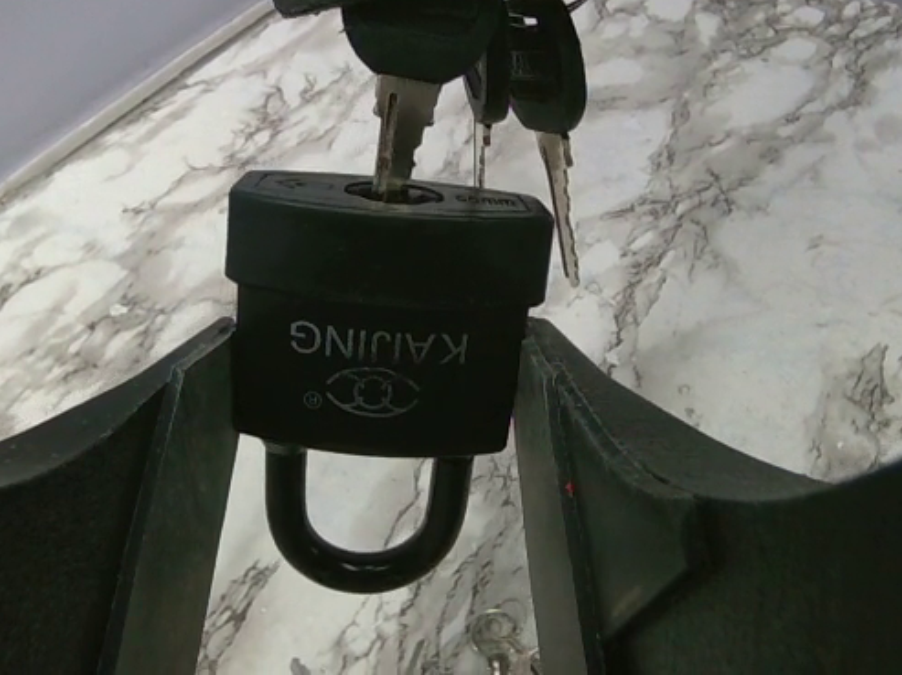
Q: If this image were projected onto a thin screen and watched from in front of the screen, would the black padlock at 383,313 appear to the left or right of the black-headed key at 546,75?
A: Left
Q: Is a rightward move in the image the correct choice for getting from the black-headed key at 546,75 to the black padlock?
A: No
